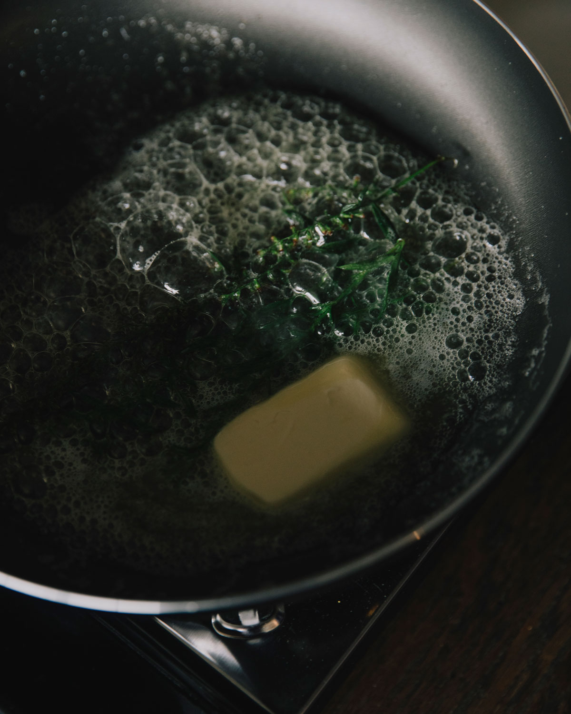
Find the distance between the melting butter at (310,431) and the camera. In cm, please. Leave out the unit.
31.9

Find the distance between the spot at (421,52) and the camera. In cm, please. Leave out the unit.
39.6

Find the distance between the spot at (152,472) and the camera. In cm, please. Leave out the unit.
32.5

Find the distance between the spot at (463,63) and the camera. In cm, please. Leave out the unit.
38.5

